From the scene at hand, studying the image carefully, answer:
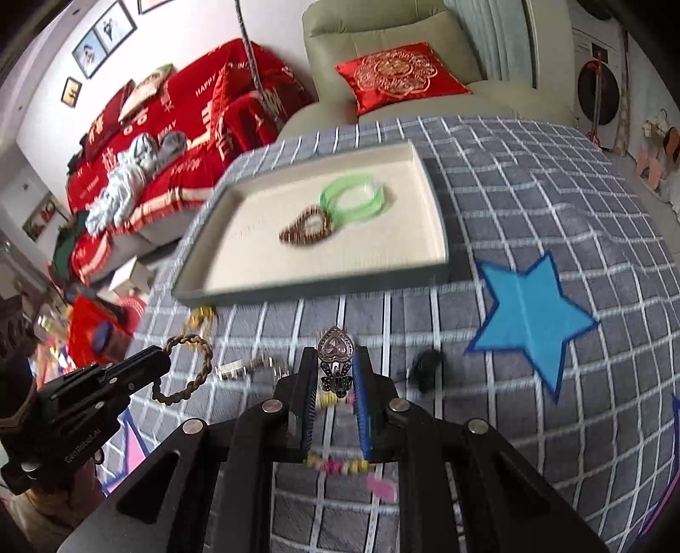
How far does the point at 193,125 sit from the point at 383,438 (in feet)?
5.780

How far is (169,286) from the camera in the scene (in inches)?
13.04

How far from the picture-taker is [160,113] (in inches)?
43.90

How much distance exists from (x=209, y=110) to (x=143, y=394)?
5.122ft

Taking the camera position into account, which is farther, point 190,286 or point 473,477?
point 190,286

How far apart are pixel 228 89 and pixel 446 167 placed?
1.018 metres

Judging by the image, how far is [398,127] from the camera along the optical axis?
1.257 ft

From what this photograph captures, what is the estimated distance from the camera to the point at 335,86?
2.858 feet

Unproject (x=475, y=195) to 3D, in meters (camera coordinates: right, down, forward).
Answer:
(0.159, -0.106, 0.247)

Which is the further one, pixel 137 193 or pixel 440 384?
pixel 137 193

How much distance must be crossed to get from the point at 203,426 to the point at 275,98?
1.283 m

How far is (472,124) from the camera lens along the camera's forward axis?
333 millimetres

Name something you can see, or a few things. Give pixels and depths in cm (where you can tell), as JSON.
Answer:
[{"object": "bead bracelet", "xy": [340, 466]}, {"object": "blue star", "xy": [526, 319], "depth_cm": 16.4}, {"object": "black clip", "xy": [427, 368], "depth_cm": 16.6}, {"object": "heart charm", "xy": [335, 344], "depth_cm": 13.5}]

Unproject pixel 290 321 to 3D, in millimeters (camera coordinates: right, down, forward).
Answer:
(-38, 28, 232)

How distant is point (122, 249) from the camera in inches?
49.01

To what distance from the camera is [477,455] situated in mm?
52

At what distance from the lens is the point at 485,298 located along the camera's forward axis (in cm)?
18.6

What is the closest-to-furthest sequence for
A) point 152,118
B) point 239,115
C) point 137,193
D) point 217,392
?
1. point 217,392
2. point 239,115
3. point 137,193
4. point 152,118
